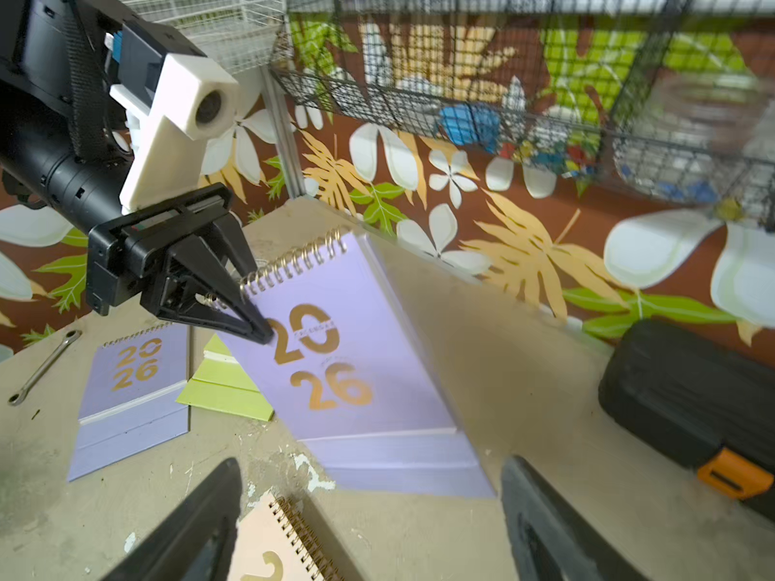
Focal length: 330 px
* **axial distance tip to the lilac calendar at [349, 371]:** 13 centimetres
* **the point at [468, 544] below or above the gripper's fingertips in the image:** below
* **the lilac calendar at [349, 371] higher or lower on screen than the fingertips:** higher
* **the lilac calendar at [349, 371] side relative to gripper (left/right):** left
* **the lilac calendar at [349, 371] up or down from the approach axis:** down
